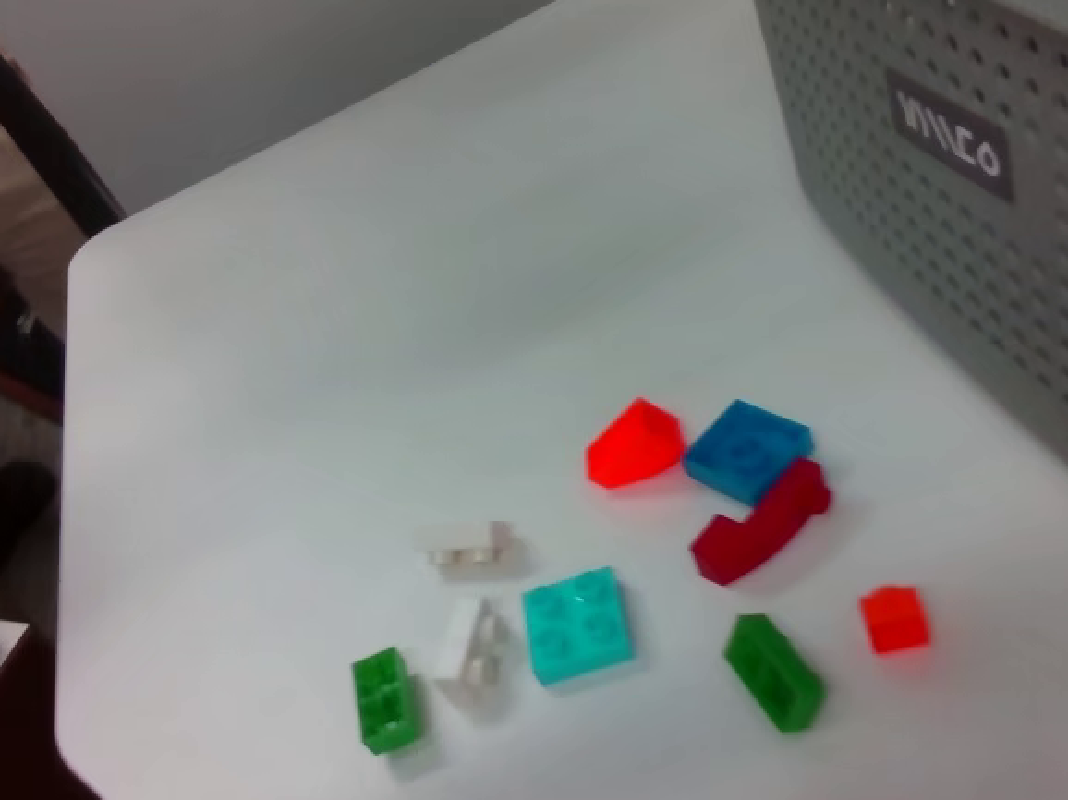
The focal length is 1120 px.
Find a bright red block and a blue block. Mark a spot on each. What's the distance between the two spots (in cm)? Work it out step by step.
Bright red block: at (895, 616), depth ≈ 31.2 cm
Blue block: at (747, 449), depth ≈ 37.9 cm
Gap in the image plane ≈ 5.4 cm
Depth gap = 37.9 - 31.2 = 6.7 cm
Distance = sqrt(gap in the image plane^2 + depth gap^2) = sqrt(5.4^2 + 6.7^2) = 8.6 cm
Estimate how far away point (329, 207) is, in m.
0.625
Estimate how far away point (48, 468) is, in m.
2.021
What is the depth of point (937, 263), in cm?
34.7
